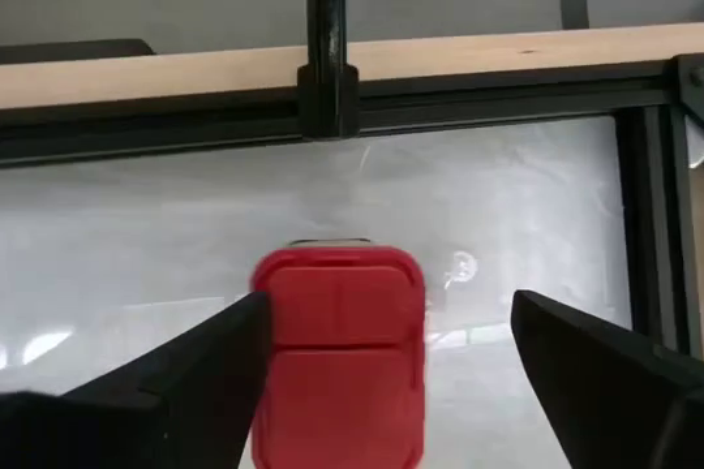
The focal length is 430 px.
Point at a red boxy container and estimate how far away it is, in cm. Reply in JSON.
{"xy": [339, 421], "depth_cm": 10.3}
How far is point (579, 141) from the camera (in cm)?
20.7
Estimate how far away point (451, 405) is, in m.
0.205
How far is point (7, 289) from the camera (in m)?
0.185
